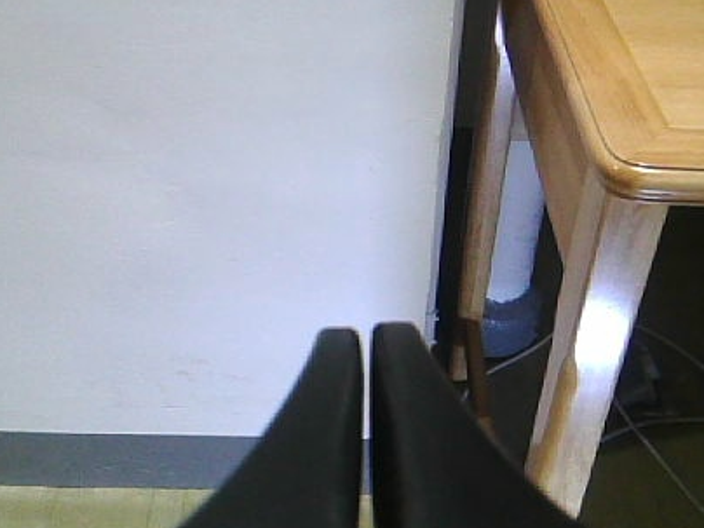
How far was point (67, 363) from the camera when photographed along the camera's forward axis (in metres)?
1.05

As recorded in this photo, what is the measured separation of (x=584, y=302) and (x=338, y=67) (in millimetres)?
355

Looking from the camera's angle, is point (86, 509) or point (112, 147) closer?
point (112, 147)

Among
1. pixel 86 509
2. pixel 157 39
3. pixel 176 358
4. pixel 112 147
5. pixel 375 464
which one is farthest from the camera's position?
pixel 86 509

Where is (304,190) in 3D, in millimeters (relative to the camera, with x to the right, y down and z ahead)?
(-48, -74, 869)

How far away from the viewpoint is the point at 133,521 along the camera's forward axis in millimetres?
1170

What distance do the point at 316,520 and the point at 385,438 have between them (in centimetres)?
2.3

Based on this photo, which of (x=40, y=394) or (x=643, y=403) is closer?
(x=40, y=394)

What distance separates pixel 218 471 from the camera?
1.19 meters

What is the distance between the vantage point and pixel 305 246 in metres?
0.92

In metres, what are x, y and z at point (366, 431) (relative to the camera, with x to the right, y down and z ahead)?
(0.002, 0.020, 0.108)

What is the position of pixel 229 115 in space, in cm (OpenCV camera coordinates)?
(-11.6, -14.0, 80.8)

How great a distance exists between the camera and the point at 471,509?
7.6 centimetres

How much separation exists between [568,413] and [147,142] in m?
0.46

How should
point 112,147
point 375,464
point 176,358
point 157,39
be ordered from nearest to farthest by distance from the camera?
1. point 375,464
2. point 157,39
3. point 112,147
4. point 176,358

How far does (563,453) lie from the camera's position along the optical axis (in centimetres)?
65.5

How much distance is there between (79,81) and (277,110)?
0.599 feet

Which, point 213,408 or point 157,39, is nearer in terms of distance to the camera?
point 157,39

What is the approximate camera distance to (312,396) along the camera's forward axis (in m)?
0.10

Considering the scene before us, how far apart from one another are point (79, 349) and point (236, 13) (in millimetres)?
483

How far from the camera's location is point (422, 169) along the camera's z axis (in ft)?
2.79

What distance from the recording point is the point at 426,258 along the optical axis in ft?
3.05

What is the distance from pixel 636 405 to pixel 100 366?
708 millimetres
